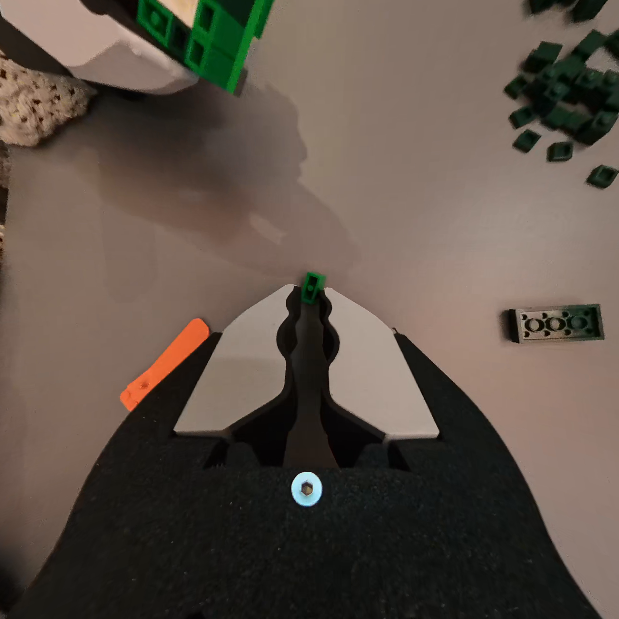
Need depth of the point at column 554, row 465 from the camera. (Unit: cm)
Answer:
~12.1 cm
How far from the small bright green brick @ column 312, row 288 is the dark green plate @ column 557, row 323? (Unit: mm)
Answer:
~116 mm
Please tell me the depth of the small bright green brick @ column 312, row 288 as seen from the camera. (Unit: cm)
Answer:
~14.0 cm
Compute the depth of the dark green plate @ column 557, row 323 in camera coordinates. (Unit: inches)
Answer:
~4.7 in
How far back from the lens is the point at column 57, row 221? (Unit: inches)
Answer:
~7.8 in
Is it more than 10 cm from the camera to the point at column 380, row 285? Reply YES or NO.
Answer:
YES
